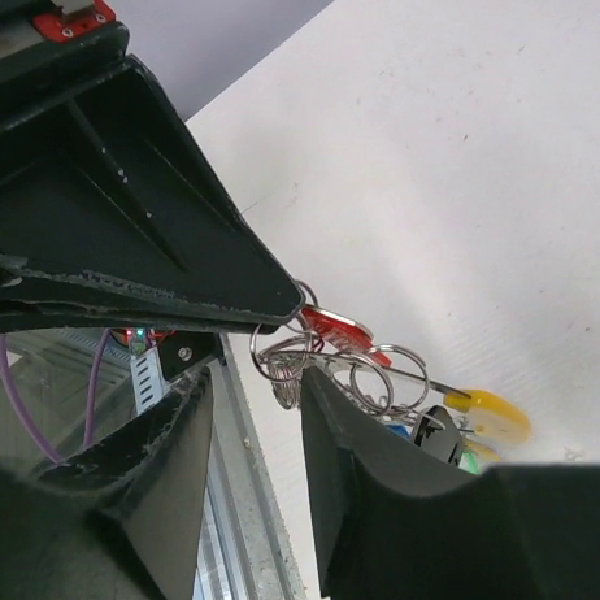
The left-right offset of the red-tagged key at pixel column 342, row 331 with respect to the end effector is 3 centimetres right.
